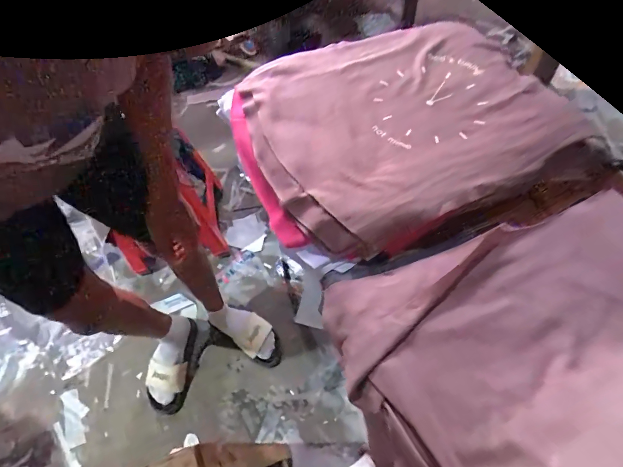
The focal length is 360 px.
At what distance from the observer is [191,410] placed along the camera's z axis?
3.520 ft

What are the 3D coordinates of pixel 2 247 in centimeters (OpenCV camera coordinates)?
(-48.4, 2.2, 56.7)

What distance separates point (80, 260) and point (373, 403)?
59.2cm

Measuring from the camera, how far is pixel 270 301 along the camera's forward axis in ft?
4.054

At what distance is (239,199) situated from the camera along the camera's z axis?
1429mm

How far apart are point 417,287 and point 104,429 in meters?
1.103

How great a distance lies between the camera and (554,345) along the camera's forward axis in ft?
1.348

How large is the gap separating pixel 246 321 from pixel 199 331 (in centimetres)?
19.4

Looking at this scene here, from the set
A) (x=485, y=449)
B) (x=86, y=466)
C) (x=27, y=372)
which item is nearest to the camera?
(x=485, y=449)

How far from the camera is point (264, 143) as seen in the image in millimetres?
511

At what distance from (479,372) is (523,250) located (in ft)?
1.587

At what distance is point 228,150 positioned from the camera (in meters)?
1.634

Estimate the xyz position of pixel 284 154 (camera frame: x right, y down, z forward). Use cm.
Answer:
(-3.8, -11.0, 50.5)

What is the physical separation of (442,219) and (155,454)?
3.384 feet

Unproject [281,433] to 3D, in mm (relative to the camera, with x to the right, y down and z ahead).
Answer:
(-87, 573, 1040)

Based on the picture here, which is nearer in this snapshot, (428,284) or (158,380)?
(428,284)

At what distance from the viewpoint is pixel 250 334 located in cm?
111.5

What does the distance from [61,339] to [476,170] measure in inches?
52.54

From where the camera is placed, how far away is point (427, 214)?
18.40 inches

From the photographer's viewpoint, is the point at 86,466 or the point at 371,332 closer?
the point at 371,332

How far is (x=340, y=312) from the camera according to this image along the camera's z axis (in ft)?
1.413

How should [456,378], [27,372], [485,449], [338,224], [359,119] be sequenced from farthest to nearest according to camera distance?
[27,372] → [359,119] → [338,224] → [456,378] → [485,449]
